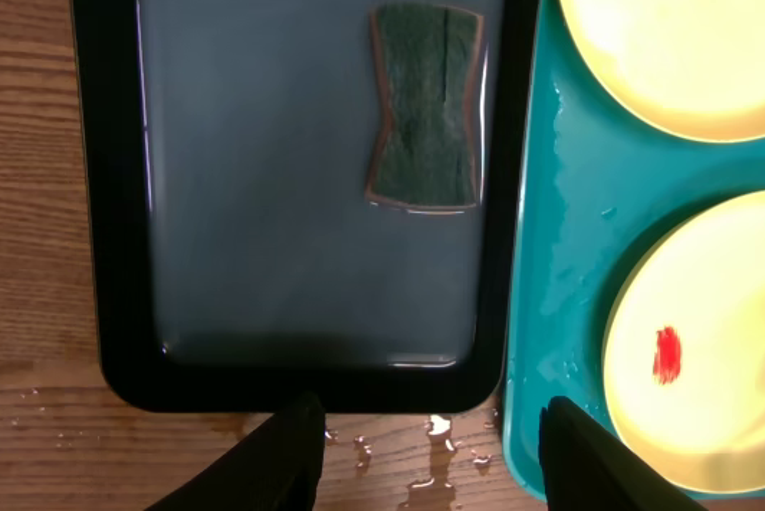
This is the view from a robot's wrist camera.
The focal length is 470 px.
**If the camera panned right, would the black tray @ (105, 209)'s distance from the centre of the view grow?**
yes

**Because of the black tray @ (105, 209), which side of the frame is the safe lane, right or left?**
right

